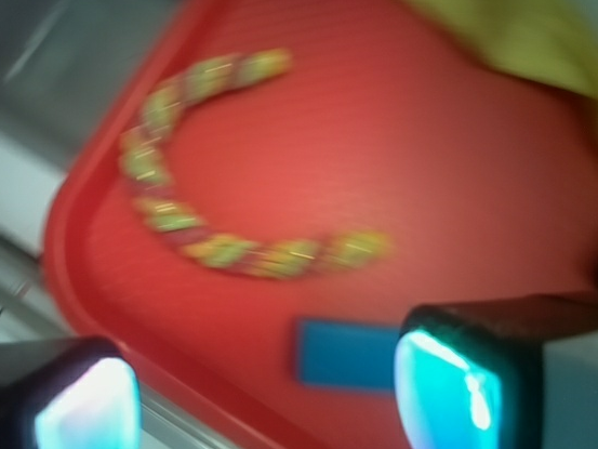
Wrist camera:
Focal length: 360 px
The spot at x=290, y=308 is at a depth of 179 millimetres.
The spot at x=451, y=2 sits 197 millimetres from the camera.
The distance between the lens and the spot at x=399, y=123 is 202 millimetres.
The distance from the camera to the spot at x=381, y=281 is 186 millimetres.
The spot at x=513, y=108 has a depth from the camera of 210 millimetres.
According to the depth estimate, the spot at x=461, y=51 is 212 millimetres from the camera.
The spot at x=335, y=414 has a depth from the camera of 173 millimetres.
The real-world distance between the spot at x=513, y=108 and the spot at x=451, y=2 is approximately 70 millimetres.
